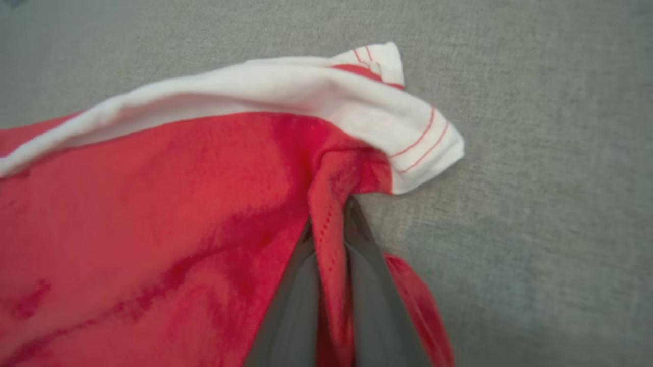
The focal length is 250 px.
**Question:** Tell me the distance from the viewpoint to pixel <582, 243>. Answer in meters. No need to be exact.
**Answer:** It's 0.08 meters away.

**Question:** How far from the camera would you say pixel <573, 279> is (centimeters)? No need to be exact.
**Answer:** It's 8 centimeters away.

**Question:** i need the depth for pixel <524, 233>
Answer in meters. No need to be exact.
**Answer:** Its depth is about 0.09 meters.

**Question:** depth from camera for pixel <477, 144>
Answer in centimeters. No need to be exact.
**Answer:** 10 centimeters.

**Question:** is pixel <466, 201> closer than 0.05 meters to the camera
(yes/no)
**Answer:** no

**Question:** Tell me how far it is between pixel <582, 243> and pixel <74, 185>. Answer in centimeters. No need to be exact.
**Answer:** Roughly 24 centimeters.

